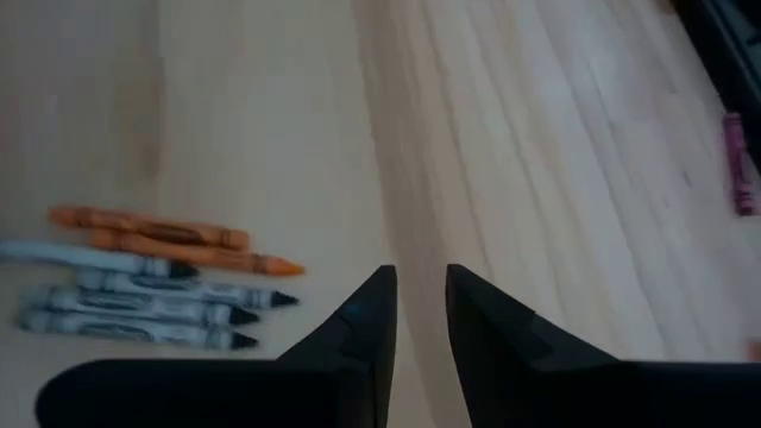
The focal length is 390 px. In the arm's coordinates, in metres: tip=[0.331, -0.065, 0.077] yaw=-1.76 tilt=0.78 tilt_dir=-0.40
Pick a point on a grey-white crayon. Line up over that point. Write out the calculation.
Grey-white crayon: at (38, 321)
Going straight down, the gripper lands at: (369, 321)
Error right in the image ≈ -0.138 m
Error up in the image ≈ -0.005 m
Image right, in the arm's axes = (cos(yaw), sin(yaw)) = (cos(-1.76), sin(-1.76)) = (-0.188, -0.982)
Image up, in the arm's axes = (-sin(yaw), cos(yaw)) = (0.982, -0.188)
Move = error right × image right + error up × image up = -0.138 × (-0.188, -0.982) + (-0.005) × (0.982, -0.188) = (0.021, 0.136) m
New position = tip + move = (0.331, -0.065) + (0.021, 0.136) = (0.352, 0.071) m
Distance to move = √(0.021² + 0.136²) = 0.138 m
Lined up before the move (within 0.02 m)? 0.138 ≥ 0.02, so no
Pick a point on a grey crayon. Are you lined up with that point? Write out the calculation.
Grey crayon: at (144, 307)
Going straight down, the gripper lands at: (369, 321)
Error right in the image ≈ -0.098 m
Error up in the image ≈ 0.002 m
Image right, in the arm's axes = (cos(yaw), sin(yaw)) = (cos(-1.76), sin(-1.76)) = (-0.188, -0.982)
Image up, in the arm's axes = (-sin(yaw), cos(yaw)) = (0.982, -0.188)
Move = error right × image right + error up × image up = -0.098 × (-0.188, -0.982) + 0.002 × (0.982, -0.188) = (0.020, 0.096) m
New position = tip + move = (0.331, -0.065) + (0.020, 0.096) = (0.351, 0.031) m
Distance to move = √(0.020² + 0.096²) = 0.098 m
Lined up (within 0.02 m)? 0.098 ≥ 0.02, so no
